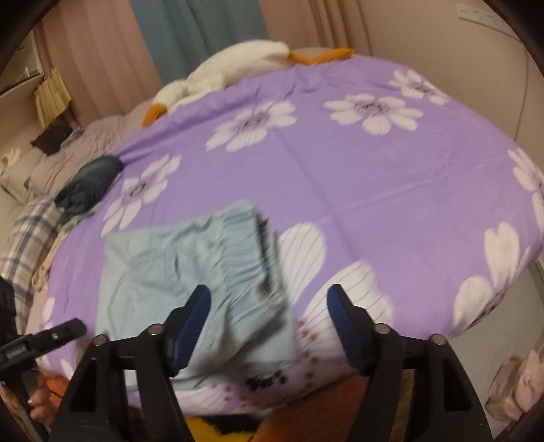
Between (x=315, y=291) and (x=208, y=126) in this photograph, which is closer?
(x=315, y=291)

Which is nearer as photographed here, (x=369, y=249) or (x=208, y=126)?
(x=369, y=249)

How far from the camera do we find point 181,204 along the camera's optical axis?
0.32 m

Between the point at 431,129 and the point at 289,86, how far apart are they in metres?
0.44

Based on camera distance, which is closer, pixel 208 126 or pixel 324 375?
pixel 324 375

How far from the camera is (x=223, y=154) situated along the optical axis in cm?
39.5

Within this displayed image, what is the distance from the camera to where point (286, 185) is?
0.28 meters

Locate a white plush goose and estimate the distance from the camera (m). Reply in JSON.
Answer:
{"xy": [235, 68], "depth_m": 0.602}

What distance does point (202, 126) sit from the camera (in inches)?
21.69

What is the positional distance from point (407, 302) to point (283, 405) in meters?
0.14

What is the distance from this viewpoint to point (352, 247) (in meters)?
0.19

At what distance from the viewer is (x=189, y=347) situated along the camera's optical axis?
7.6 centimetres

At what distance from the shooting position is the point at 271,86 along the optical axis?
0.54 m

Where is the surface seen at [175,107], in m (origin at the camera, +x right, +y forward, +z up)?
(-0.344, 0.596, 0.450)

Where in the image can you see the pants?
(190, 282)

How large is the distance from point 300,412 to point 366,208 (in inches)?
8.38

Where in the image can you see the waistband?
(251, 251)

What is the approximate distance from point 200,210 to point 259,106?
1.352 ft

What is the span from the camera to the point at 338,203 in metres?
0.23

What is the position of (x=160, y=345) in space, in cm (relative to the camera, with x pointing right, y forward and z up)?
(-4.3, 6.5, -4.4)
